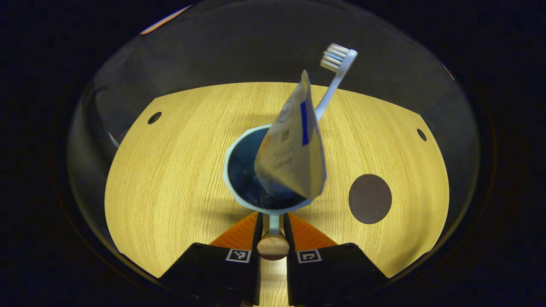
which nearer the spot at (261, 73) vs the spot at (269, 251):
the spot at (269, 251)
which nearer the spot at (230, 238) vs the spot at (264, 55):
the spot at (230, 238)
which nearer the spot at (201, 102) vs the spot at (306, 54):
the spot at (306, 54)
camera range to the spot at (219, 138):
258mm
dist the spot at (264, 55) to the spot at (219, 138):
256mm
